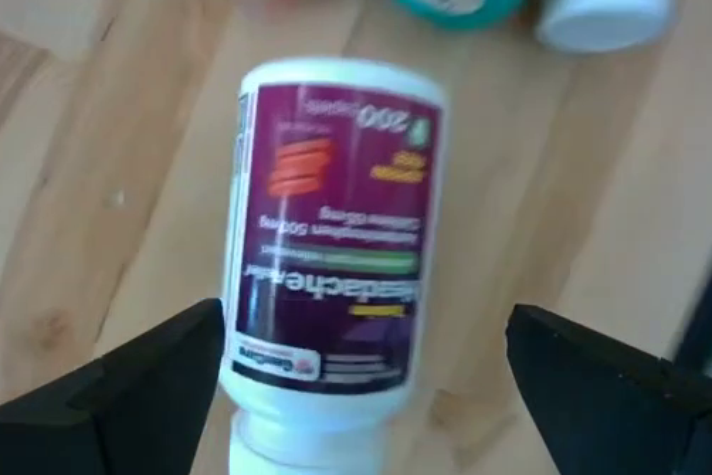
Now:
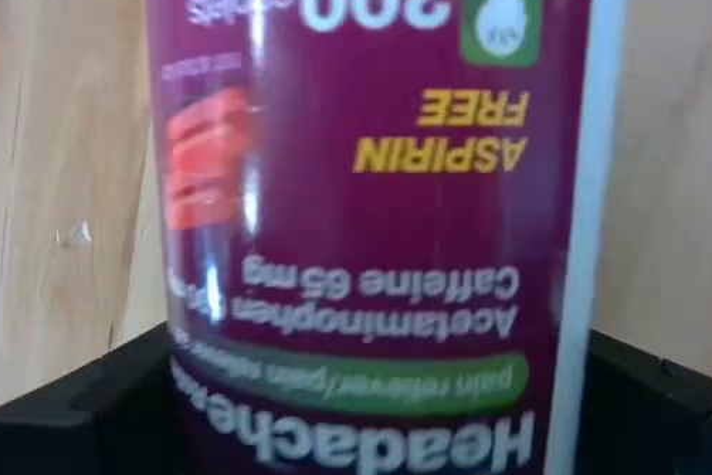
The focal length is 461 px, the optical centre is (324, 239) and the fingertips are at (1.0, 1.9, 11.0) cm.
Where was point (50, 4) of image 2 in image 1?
[134, 52]
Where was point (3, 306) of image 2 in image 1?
[47, 235]
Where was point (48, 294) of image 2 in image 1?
[86, 230]
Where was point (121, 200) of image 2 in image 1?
[151, 181]
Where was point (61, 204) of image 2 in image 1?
[109, 176]
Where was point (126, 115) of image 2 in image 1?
[167, 129]
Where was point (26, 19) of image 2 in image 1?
[114, 57]
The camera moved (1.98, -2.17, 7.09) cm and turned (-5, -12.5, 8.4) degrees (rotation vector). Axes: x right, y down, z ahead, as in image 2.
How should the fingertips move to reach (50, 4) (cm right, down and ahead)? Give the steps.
In image 1: (134, 52)
Lens distortion: small
Without the rotation = (134, 52) rotated by (5, 12.5, -8.4) degrees = (212, 40)
Shift in x = 212 - 50 = 162 px
Pixels from centre = 212 - 324 = -112 px
Depth = (focal length * move right - pixels from centre * move ahead) / shift = (461 * 1.98 - (-112) * 7.09) / 162 = (912.78 - (-794.08)) / 162 = 1706.86 / 162 = 10.5 cm
Right of the camera = (x - centre x) * depth / focal length = (50 - 324) * 10.5 / 461 = -6.2 cm
Down from the camera = (y - centre y) * depth / focal length = (4 - 239) * 10.5 / 461 = -5.4 cm
From the fingertips = (right, down, depth) - fingertips = (-6.2, -5.4, 10.5) - (1.0, 1.9, 11.0) = (-7.2, -7.3, -0.5) cm
Would closing now pinch that exact spot? no
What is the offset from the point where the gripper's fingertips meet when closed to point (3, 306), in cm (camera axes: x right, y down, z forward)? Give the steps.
In image 1: (47, 235)
Lens distortion: small
Without the rotation = (47, 235) rotated by (5, 12.5, -8.4) degrees = (169, 227)
Shift in x = 169 - 3 = 166 px
Pixels from centre = 169 - 324 = -155 px
Depth = (focal length * move right - pixels from centre * move ahead) / shift = (461 * 1.98 - (-155) * 7.09) / 166 = (912.78 - (-1098.95)) / 166 = 2011.73 / 166 = 12.1 cm
Right of the camera = (x - centre x) * depth / focal length = (3 - 324) * 12.1 / 461 = -8.4 cm
Down from the camera = (y - centre y) * depth / focal length = (306 - 239) * 12.1 / 461 = 1.8 cm
From the fingertips = (right, down, depth) - fingertips = (-8.4, 1.8, 12.1) - (1.0, 1.9, 11.0) = (-9.4, -0.1, 1.1) cm
Would closing now pinch that exact spot? no
